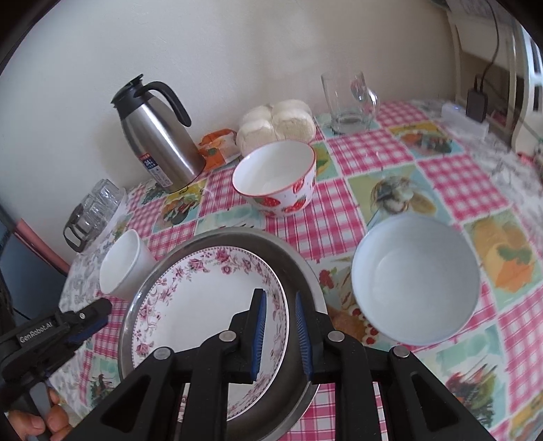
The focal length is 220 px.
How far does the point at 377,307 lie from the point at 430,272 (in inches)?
2.42

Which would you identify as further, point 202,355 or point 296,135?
point 296,135

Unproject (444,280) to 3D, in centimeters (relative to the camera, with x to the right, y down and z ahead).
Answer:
(15.1, 4.9, 13.8)

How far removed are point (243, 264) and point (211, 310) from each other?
64 mm

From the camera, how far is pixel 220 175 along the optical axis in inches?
16.61

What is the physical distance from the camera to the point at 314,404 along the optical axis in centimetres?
13.6

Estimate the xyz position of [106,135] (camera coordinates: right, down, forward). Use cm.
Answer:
(-52.3, -28.2, 49.7)

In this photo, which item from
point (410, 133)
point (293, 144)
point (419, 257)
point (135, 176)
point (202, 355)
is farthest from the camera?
point (135, 176)

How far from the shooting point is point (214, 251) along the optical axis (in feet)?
0.747

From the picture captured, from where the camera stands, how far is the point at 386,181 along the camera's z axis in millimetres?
270

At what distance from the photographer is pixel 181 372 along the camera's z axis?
60 mm

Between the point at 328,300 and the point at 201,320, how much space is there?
13.5 centimetres

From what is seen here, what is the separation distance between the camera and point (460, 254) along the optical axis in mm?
132

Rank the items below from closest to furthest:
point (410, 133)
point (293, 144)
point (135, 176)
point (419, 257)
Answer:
point (419, 257), point (293, 144), point (410, 133), point (135, 176)

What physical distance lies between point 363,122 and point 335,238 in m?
0.263

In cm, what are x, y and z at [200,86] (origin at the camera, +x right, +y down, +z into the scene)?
(-17.7, -33.8, 44.5)

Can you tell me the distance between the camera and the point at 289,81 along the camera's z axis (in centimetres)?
44.6

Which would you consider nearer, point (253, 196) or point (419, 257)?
point (419, 257)

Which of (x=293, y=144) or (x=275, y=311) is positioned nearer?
(x=275, y=311)

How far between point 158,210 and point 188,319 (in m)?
0.310

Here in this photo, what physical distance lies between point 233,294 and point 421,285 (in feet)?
0.609

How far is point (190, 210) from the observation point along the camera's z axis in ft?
1.274

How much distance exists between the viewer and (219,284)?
0.741 feet
